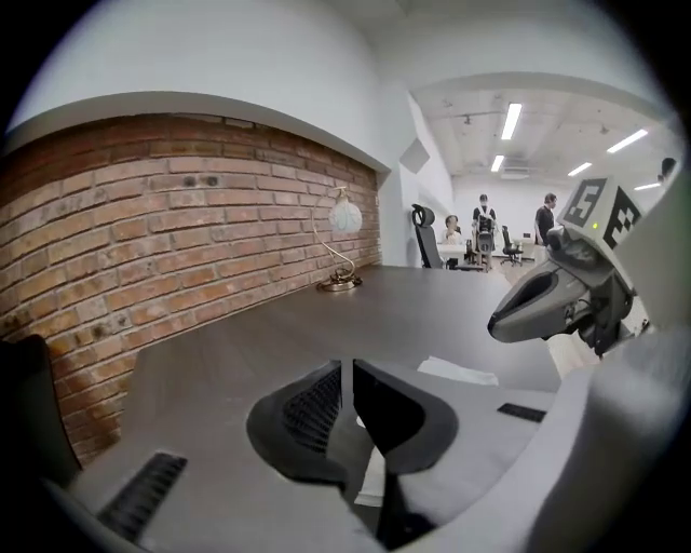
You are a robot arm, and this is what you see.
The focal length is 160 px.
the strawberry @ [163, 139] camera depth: No strawberry in this image.
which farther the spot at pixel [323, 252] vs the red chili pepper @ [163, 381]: Not in this picture.
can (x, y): Not in frame.
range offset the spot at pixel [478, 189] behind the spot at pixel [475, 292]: 3397 millimetres.
